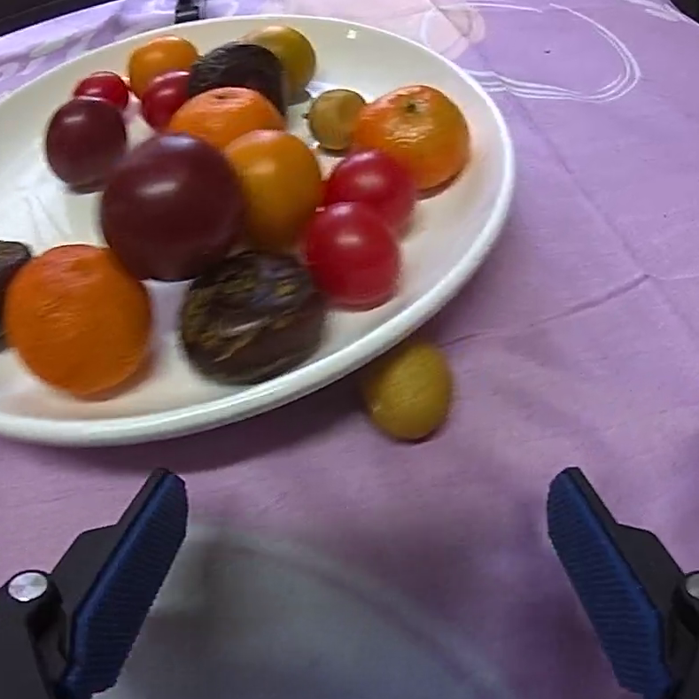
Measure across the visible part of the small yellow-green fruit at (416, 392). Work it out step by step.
Real size ≈ 2.4 cm
Endpoints: (363, 392), (454, 392)
Apparent size = 454 − 363 = 91 px
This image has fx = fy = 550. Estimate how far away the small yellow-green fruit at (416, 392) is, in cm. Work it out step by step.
Distance = focal length × real size / apparent size = 550 × 2.4 / 91 = 14.5 cm
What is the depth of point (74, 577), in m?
0.075
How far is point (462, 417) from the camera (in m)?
0.154
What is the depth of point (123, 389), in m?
0.146
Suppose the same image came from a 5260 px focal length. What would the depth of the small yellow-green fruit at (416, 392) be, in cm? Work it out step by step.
Distance = focal length × real size / apparent size = 5260 × 2.4 / 91 = 138.7 cm
